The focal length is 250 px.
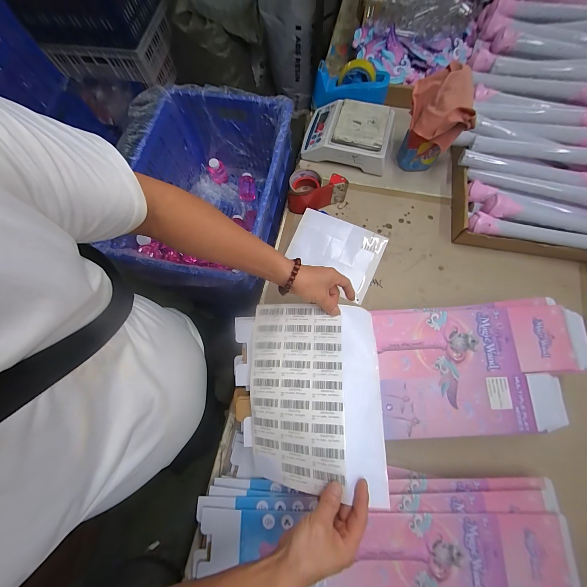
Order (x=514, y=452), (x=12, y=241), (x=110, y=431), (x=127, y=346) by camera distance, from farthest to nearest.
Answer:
1. (x=514, y=452)
2. (x=127, y=346)
3. (x=110, y=431)
4. (x=12, y=241)

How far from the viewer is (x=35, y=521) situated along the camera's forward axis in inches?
6.57

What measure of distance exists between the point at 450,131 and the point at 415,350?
1.560 feet

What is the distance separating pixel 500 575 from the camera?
0.389 metres

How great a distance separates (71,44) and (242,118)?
5.483 ft

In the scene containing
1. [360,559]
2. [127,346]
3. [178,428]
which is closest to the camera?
[127,346]

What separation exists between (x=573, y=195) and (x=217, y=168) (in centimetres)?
95.2

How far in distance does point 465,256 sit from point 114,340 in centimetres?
71.3

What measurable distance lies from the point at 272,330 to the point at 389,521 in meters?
0.357

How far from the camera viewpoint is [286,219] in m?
0.653

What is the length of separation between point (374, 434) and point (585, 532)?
50.1cm

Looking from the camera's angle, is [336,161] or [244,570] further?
[336,161]

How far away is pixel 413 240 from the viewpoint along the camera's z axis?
0.615 meters

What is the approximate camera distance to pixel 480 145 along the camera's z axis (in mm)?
589

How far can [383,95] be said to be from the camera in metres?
0.679

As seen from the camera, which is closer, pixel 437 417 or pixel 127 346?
pixel 127 346

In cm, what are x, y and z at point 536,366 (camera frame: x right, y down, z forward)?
(41.0, 12.3, 42.2)

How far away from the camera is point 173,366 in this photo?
32.8cm

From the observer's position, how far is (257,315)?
0.452 meters

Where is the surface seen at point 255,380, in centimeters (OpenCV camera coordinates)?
(-6.3, 14.5, 41.3)

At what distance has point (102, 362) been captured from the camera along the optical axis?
0.239m

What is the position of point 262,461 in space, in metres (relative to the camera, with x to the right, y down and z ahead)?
(-0.048, 0.262, 0.391)

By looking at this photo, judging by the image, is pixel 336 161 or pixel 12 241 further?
pixel 336 161
